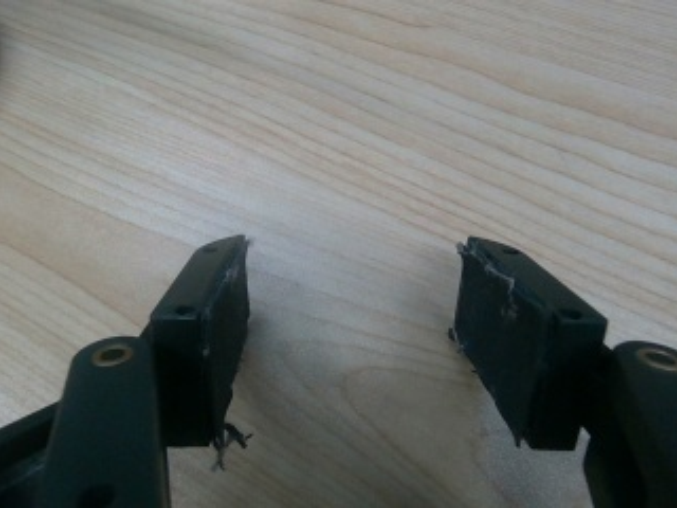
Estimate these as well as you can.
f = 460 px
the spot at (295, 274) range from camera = 4.5 inches
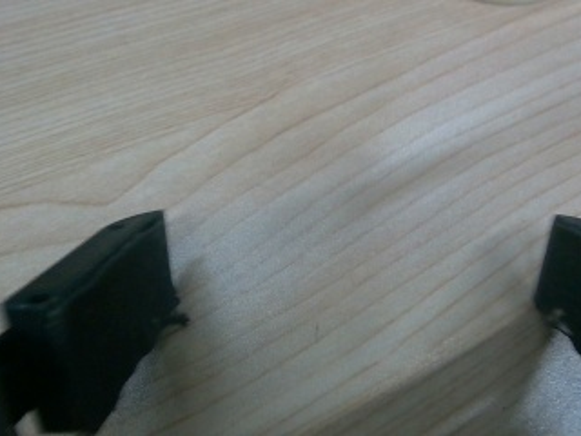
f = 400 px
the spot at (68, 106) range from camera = 5.0 inches
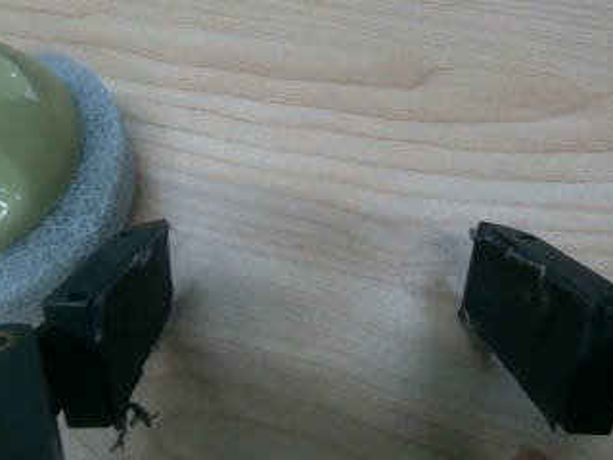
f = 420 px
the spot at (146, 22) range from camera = 6.0 inches
